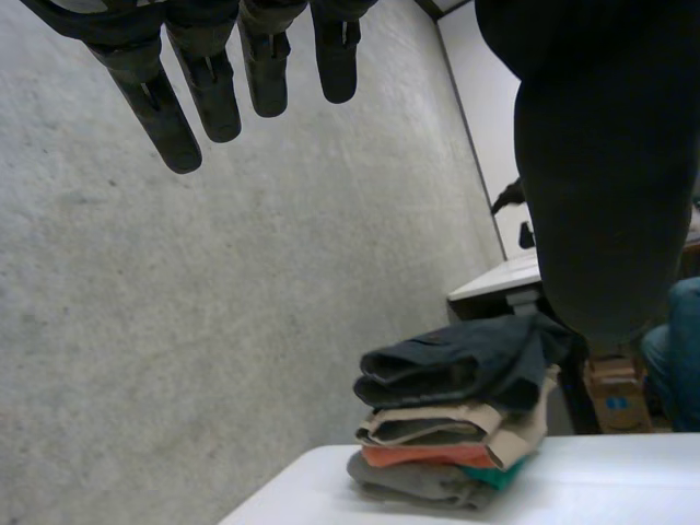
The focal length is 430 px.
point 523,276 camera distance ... 167 cm
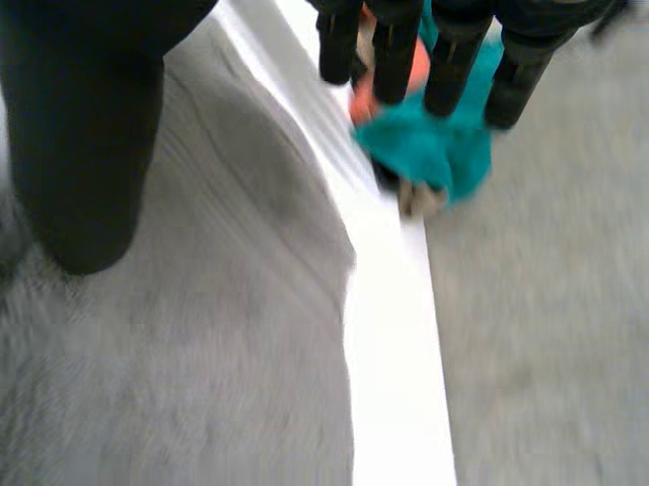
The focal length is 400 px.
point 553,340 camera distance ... 55 cm
